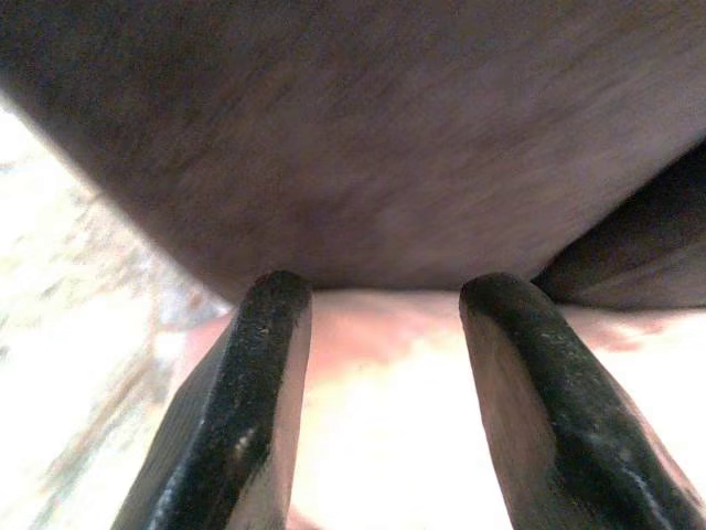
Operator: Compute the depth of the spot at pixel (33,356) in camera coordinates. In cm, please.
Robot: 46.3 centimetres
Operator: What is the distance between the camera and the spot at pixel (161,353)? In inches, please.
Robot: 18.9 inches
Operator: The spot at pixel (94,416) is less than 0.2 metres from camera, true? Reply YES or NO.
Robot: NO
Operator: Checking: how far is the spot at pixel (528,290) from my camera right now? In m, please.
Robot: 0.085 metres
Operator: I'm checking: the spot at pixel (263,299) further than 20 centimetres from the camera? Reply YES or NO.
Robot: NO
